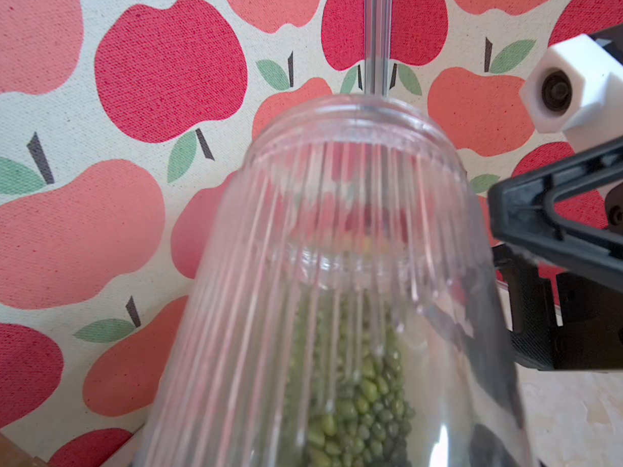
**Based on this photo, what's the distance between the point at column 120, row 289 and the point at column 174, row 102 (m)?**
0.225 m

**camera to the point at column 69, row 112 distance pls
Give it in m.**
0.352 m

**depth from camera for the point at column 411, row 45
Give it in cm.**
60.1 cm

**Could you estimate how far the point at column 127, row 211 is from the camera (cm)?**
41.9 cm

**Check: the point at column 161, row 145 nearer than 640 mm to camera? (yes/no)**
yes

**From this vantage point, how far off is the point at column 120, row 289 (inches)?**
17.2 in

